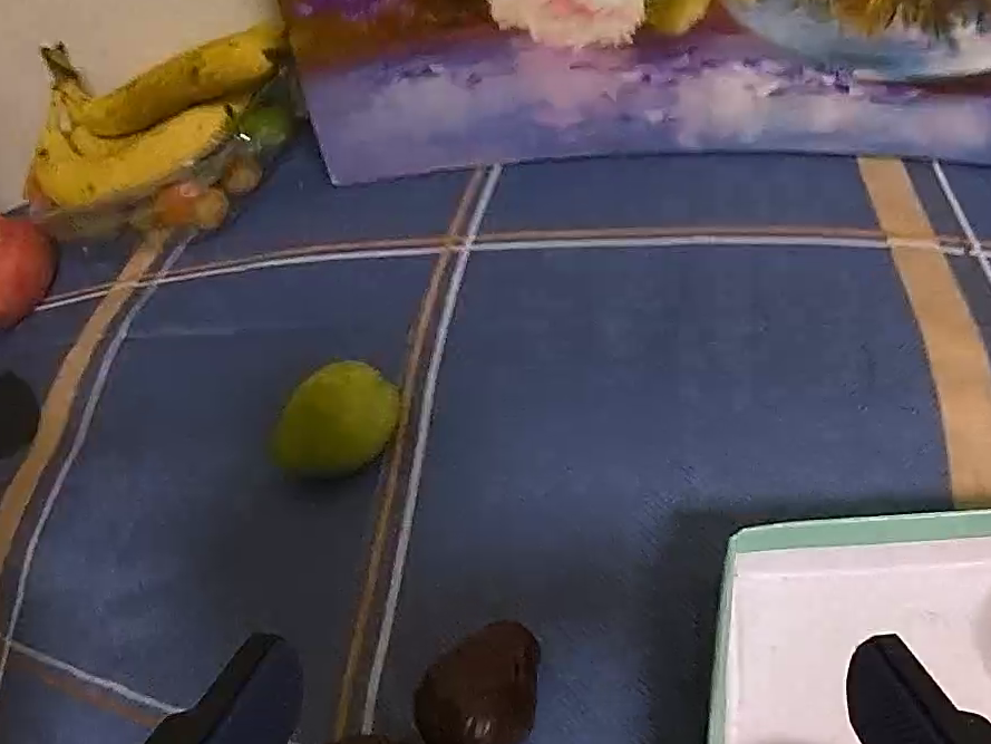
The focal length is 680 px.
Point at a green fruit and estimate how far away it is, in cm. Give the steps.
Location: (340, 414)
Opposite edges: (301, 476), (373, 368)
Apparent size = √((373 - 301)² + (476 - 368)²) = 130 px
Actual size ≈ 4.8 cm
Depth = focal length · actual size / apparent size = 680 · 4.8 / 130 = 25.1 cm
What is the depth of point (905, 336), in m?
0.242
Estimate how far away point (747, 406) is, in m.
0.238
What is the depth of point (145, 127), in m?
0.339
